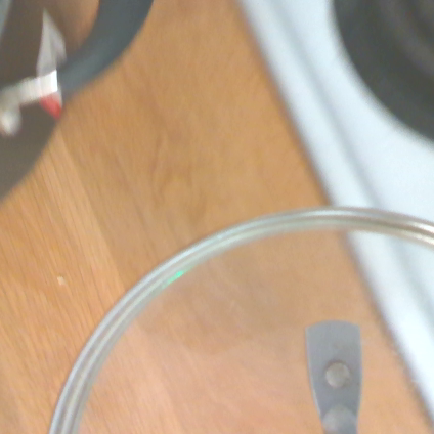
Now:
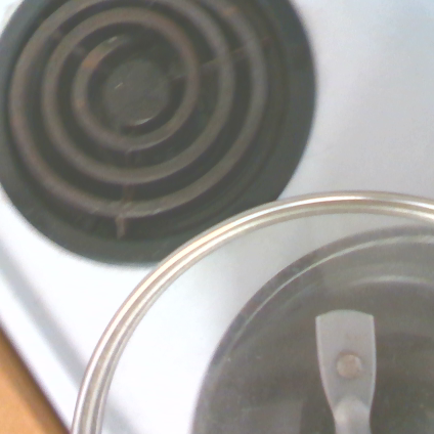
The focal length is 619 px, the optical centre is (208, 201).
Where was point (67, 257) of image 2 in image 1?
[404, 135]
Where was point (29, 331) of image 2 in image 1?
[354, 200]
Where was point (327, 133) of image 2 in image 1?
out of view
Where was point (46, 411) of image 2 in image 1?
[365, 287]
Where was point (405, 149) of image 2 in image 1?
out of view
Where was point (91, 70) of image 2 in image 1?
out of view
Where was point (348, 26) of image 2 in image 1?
out of view
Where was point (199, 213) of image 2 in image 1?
out of view
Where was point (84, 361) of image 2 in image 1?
[408, 247]
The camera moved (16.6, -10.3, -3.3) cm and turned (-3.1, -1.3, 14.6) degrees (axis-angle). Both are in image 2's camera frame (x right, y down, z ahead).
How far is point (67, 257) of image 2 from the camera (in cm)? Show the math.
In image 1: (404, 135)
Lens distortion: small
Corrected for the turn = (404, 135) rotated by (3.1, 1.3, -14.6) degrees = (394, 51)
Shift in x = 394 - 67 = 327 px
Pixels from centre = 394 - 208 = 186 px
Depth = (focal length · move right - pixels from centre · move ahead) / shift = (619 · 16.6 - 186 · (-3.3)) / 327 = (10275.4 - (-613.8)) / 327 = 10889.2 / 327 = 33.3 cm
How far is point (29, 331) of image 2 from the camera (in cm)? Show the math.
In image 1: (354, 200)
Lens distortion: small
Corrected for the turn = (354, 200) rotated by (3.1, 1.3, -14.6) degrees = (360, 128)
Shift in x = 360 - 29 = 331 px
Pixels from centre = 360 - 208 = 152 px
Depth = (focal length · move right - pixels from centre · move ahead) / shift = (619 · 16.6 - 152 · (-3.3)) / 331 = (10275.4 - (-501.6)) / 331 = 10777 / 331 = 32.6 cm
